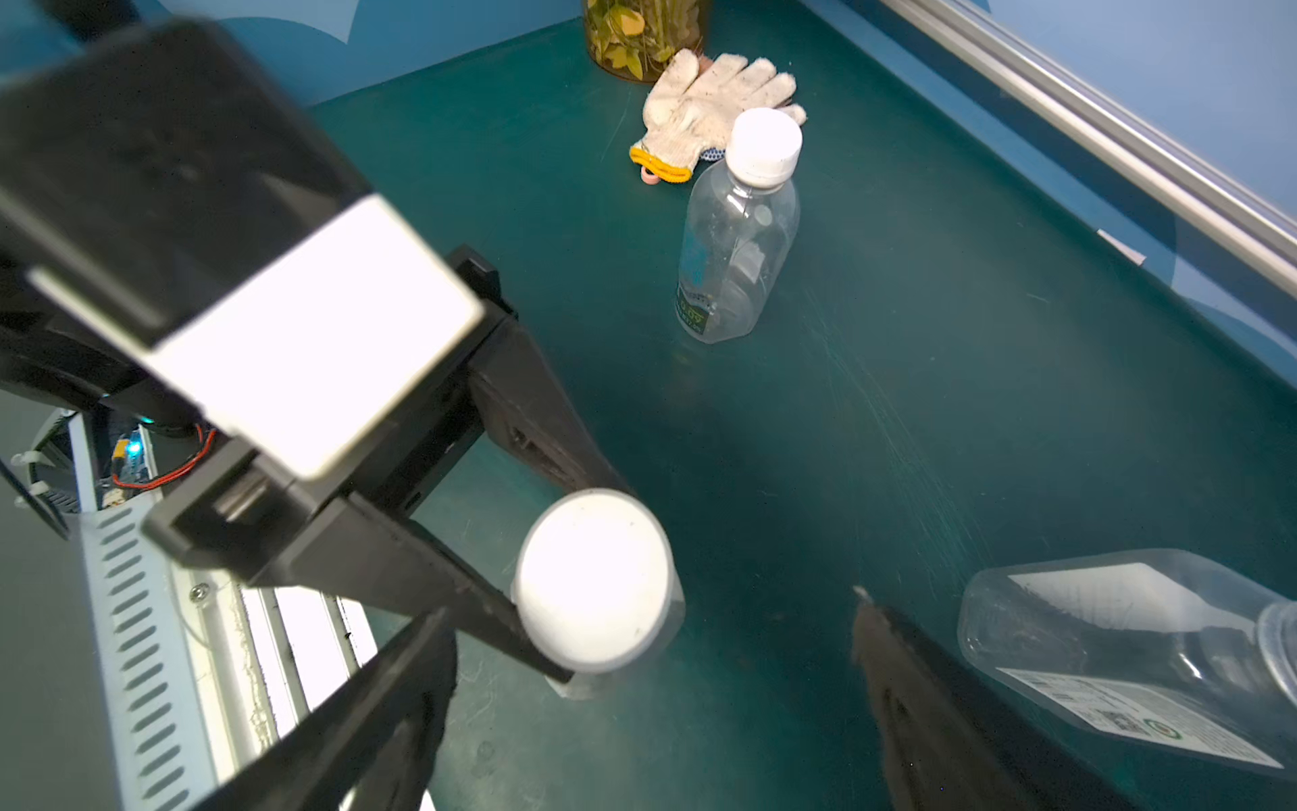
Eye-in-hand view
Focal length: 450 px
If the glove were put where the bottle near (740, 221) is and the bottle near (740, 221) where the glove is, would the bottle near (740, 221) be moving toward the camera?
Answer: no
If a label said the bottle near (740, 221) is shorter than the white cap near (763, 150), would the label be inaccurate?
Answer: yes
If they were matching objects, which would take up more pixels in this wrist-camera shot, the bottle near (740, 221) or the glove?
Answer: the bottle
